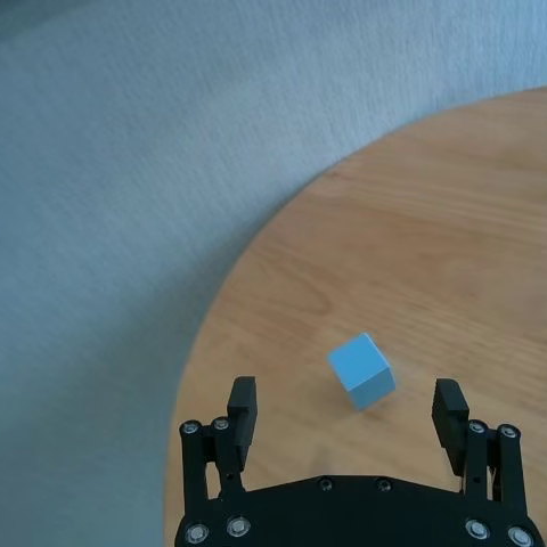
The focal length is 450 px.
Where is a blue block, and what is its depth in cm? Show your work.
Pixel: (359, 364)
Edges: (347, 343), (379, 398)
Size in the image = √((379 - 347)² + (398 - 343)²) = 64 px
True size ≈ 4.0 cm
Depth = focal length · true size / size in the image = 450 · 4.0 / 64 = 28.1 cm
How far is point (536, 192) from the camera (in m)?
0.358
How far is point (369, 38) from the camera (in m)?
0.391
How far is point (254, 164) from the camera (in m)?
0.416
